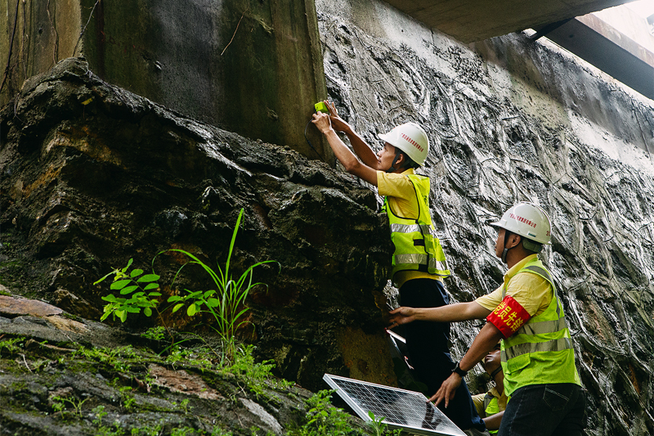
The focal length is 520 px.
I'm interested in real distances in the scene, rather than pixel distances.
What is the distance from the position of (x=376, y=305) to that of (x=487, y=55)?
660 centimetres

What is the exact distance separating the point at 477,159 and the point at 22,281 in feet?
20.9

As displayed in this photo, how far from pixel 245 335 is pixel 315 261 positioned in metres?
0.75

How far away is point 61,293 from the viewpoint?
8.27 ft

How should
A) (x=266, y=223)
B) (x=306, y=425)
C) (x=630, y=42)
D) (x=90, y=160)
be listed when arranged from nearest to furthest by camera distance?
(x=306, y=425) < (x=90, y=160) < (x=266, y=223) < (x=630, y=42)

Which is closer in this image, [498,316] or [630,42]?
[498,316]

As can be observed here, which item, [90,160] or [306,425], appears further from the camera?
[90,160]

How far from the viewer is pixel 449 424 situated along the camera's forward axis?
9.77ft

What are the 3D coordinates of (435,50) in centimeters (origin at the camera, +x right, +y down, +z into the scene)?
(168, -260, 802)

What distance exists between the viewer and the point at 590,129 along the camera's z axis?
10.1 metres

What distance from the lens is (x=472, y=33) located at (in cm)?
825

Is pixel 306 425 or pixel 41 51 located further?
pixel 41 51

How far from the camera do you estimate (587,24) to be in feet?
30.2

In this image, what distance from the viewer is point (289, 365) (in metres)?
3.03

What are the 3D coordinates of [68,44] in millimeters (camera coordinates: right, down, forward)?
(-1594, -1068, 3188)

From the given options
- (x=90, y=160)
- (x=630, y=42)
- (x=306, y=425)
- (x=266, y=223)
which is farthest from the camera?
(x=630, y=42)

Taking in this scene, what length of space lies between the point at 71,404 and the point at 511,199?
7042 millimetres

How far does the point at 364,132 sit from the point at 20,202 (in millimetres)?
4037

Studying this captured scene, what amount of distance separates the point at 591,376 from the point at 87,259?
6.38 metres

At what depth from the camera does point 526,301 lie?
131 inches

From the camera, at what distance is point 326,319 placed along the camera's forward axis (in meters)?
3.40

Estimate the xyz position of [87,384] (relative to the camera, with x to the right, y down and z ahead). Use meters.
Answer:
(-0.84, 0.58, 1.81)

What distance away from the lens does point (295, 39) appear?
444cm
